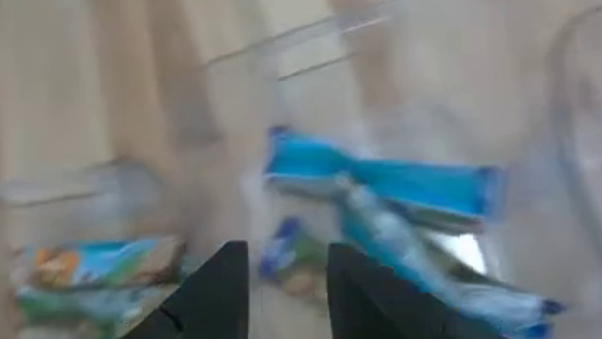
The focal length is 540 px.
What distance separates point <136, 176> from the camera in centimetres? Digits only.
Answer:
36.0
How far does the camera sit from point <417, 37> in centimetres? Digits only.
Answer:
36.1
Quick one: point <505, 156> nearer the lens than point <184, 4>? (yes/no)
Answer:
yes
Point <152, 129> is how far from the camera in centimetres? Digits only.
Answer:
36.7
